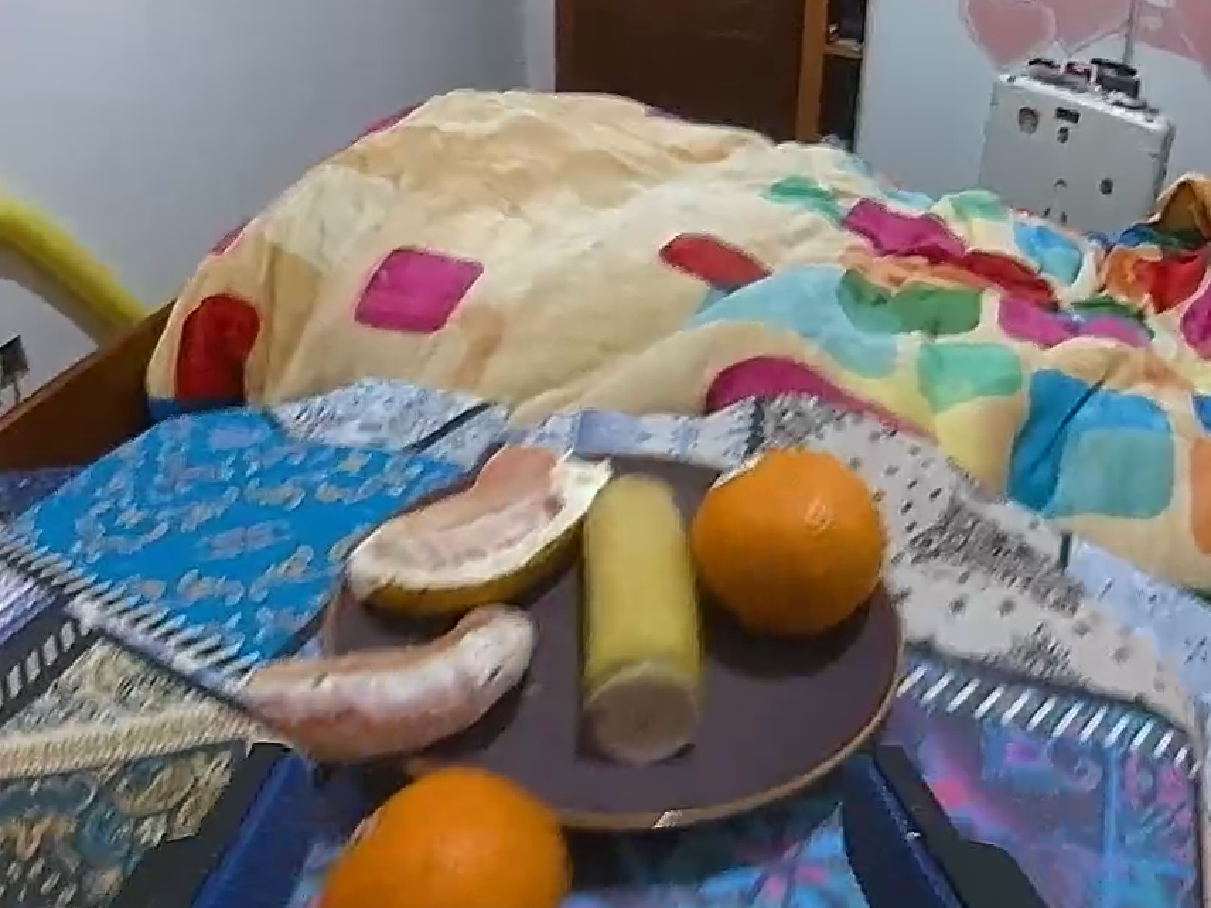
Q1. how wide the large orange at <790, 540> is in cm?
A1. 6.3

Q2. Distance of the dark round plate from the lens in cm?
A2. 26.5

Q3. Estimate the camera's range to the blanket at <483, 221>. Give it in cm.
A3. 70.0

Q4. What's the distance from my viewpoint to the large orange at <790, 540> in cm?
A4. 27.3

